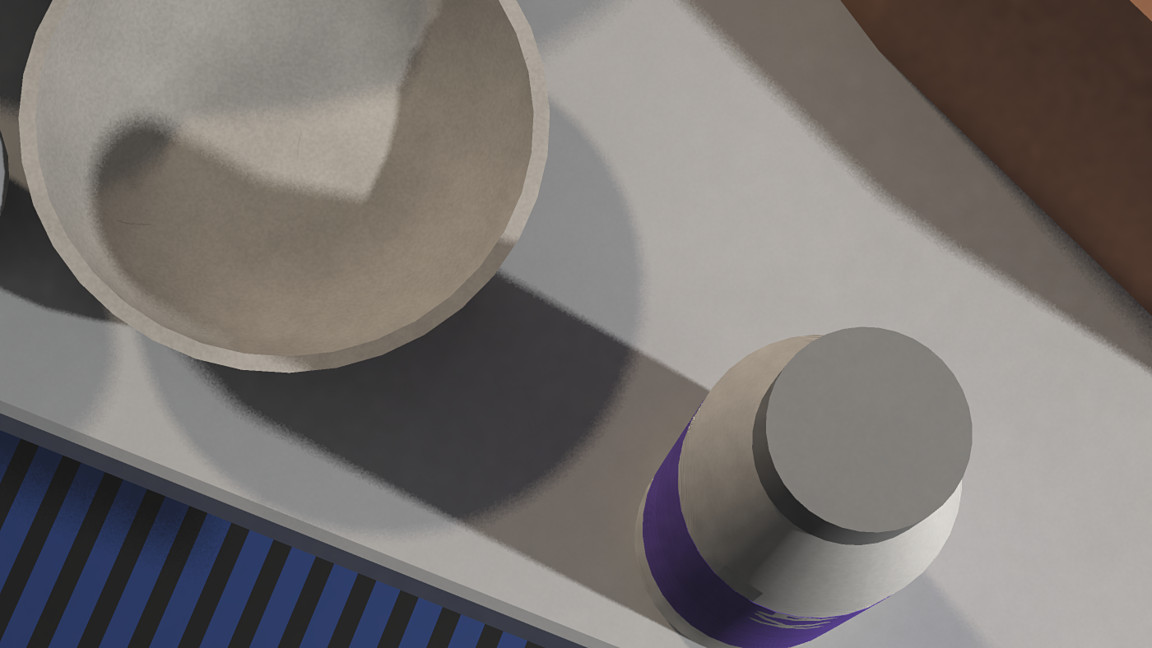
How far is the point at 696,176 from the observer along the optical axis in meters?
0.46

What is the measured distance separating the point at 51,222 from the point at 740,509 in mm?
144

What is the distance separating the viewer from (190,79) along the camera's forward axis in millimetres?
453

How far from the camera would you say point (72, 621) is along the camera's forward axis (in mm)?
1361

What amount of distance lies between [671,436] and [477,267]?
54 millimetres

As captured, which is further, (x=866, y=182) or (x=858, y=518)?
(x=866, y=182)

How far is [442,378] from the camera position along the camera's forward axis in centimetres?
44.7

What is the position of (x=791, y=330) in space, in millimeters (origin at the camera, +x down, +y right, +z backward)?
(1, 42, -455)

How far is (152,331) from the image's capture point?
1.366 ft

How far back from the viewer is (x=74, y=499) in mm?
1378

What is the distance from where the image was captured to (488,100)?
44.5cm

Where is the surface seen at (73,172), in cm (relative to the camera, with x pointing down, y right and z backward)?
(-2.8, -9.3, -43.3)

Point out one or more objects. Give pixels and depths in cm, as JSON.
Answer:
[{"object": "bowl", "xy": [284, 166], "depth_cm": 45.0}]

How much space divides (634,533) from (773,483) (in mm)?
109

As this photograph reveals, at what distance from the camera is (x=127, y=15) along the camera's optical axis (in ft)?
1.45

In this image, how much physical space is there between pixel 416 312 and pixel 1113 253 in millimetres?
137

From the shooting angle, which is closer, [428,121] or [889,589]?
[889,589]

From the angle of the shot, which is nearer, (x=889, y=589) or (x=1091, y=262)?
(x=889, y=589)
